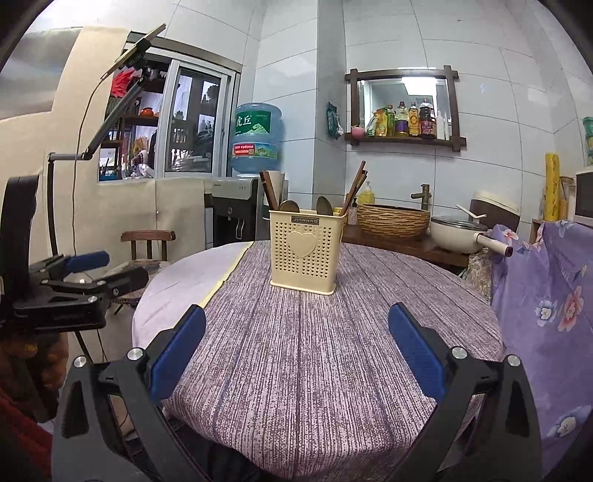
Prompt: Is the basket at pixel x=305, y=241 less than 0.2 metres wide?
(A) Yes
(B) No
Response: A

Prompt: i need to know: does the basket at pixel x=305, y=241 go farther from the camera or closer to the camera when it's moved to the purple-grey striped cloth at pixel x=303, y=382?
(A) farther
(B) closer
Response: B

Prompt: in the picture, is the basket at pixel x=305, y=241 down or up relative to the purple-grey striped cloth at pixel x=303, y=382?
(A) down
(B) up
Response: B

